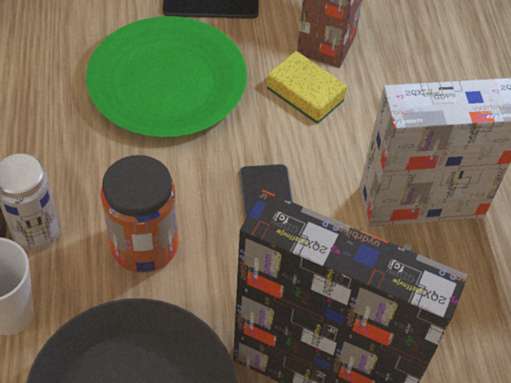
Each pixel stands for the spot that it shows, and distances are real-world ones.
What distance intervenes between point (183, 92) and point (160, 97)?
35 mm

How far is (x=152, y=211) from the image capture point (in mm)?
1025

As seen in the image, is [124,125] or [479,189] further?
[124,125]

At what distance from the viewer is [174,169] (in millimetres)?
1227

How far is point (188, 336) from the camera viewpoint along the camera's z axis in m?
1.065

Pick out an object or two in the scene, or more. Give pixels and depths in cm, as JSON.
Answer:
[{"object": "plate", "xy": [166, 76], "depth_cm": 131.8}, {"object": "jar", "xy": [28, 202], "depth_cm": 105.1}]

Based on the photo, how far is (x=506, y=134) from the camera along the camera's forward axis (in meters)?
1.046

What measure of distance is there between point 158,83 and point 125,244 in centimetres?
32.5

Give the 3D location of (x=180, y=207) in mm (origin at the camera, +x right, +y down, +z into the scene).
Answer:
(-100, 21, 1193)

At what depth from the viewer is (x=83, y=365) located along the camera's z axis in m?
1.055

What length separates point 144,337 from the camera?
1.079m

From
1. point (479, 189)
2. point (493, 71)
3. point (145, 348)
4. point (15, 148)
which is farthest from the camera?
point (493, 71)

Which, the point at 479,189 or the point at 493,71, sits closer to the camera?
the point at 479,189

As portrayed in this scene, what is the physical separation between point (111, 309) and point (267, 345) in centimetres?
20.1

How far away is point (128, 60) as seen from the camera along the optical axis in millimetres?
1331

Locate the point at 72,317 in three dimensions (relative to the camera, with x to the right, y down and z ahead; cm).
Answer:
(-22.6, 15.6, 109.4)

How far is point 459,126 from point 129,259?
1.414 feet

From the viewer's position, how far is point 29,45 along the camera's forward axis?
4.416 feet
